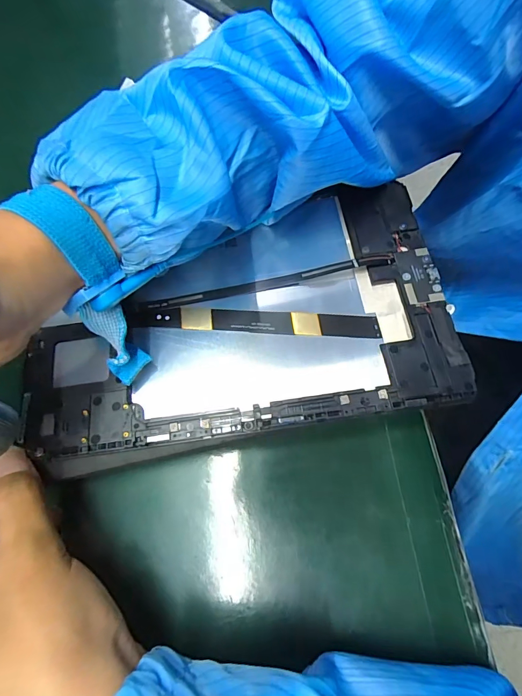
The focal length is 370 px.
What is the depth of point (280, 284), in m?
0.211
